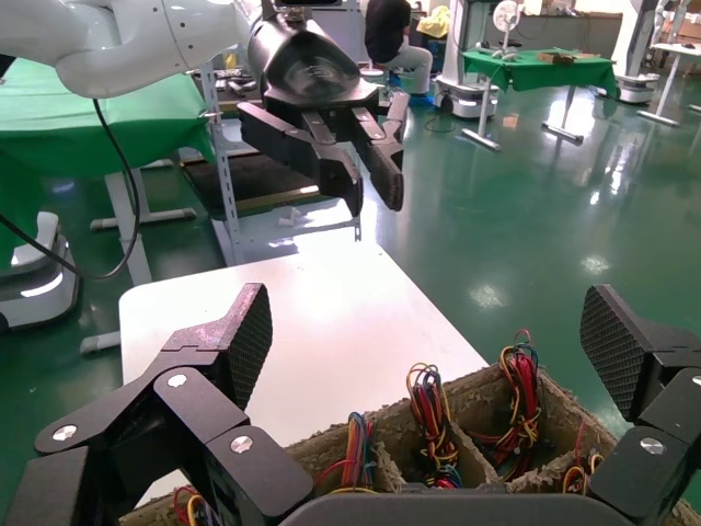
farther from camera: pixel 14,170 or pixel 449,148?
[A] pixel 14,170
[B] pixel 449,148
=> [B] pixel 449,148
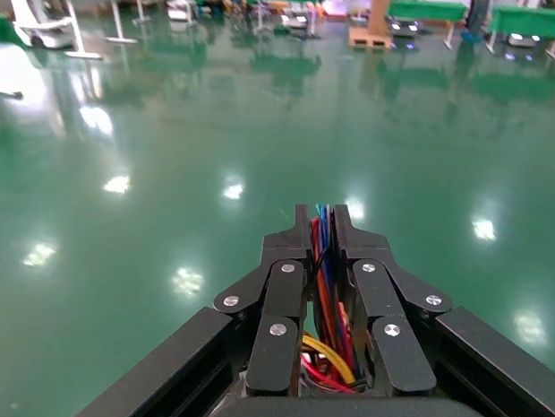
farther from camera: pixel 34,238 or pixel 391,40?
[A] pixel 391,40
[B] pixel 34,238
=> [A] pixel 391,40
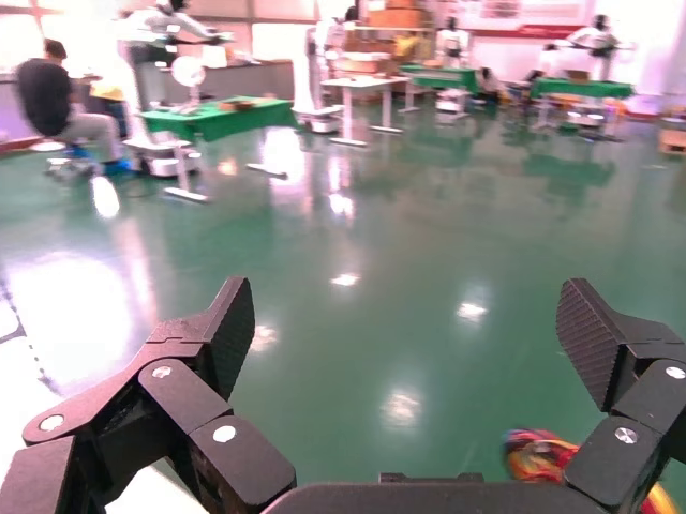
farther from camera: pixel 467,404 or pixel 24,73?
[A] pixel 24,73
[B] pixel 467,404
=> [A] pixel 24,73
